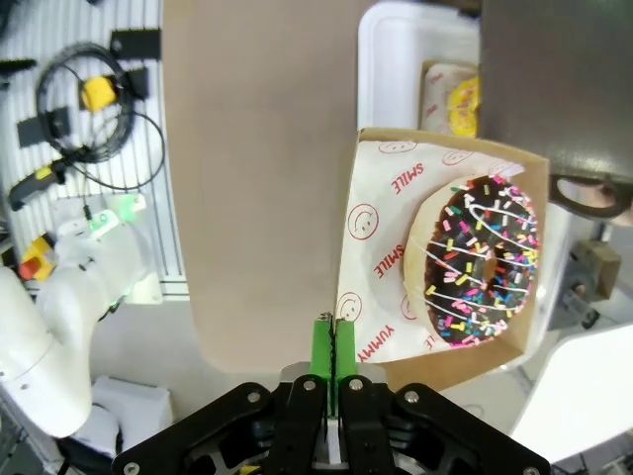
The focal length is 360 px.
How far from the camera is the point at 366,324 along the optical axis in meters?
0.179

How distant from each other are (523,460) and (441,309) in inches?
4.04

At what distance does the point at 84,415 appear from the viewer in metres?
0.379

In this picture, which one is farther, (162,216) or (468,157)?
(162,216)

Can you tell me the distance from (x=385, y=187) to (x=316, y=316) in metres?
0.424

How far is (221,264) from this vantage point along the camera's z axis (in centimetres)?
52.1

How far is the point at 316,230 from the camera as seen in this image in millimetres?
504

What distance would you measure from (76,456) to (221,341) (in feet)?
5.415

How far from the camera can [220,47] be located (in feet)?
1.308

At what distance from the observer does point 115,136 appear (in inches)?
22.10

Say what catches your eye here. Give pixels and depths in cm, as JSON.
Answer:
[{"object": "sprinkled donut", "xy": [481, 262], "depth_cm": 16.7}]

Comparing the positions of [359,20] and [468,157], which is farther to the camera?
[359,20]

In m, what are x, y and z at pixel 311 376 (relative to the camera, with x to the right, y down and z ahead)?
(-0.002, 0.045, 0.118)

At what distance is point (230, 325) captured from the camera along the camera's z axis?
1.854ft

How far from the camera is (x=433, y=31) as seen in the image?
38.3cm

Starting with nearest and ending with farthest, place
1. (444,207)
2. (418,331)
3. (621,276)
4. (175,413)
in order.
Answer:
(444,207) → (418,331) → (621,276) → (175,413)

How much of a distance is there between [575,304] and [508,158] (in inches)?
51.12

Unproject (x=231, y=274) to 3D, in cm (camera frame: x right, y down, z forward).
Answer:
(-12.8, 4.3, 52.8)
